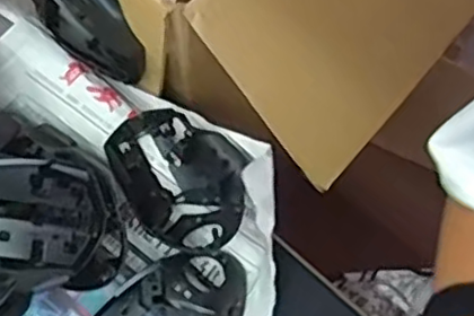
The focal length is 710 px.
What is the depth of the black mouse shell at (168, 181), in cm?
46.8
